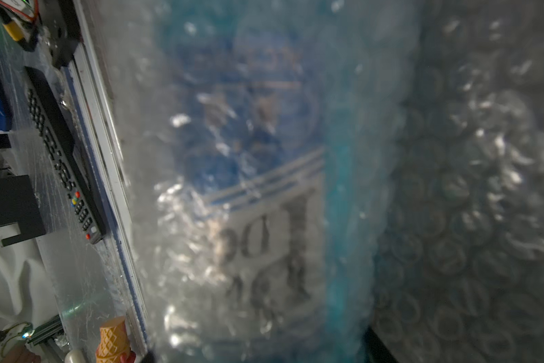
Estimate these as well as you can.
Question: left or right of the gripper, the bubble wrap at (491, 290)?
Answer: right

